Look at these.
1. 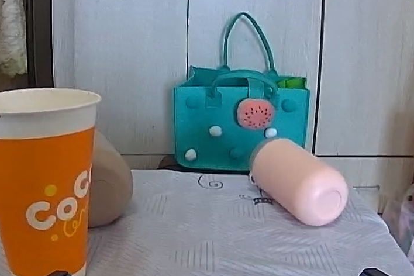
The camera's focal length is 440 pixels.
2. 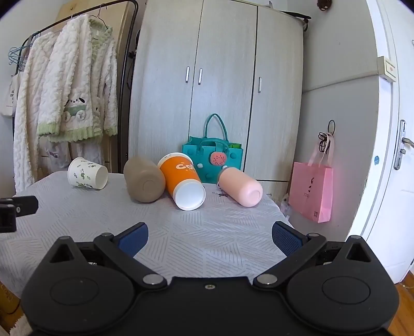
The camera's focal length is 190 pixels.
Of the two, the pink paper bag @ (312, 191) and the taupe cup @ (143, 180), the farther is the pink paper bag.
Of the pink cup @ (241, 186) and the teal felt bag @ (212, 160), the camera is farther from the teal felt bag.
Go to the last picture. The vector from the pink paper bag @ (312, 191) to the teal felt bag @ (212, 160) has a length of 52.2 centimetres.
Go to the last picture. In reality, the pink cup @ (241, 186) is 5.9 centimetres wide.
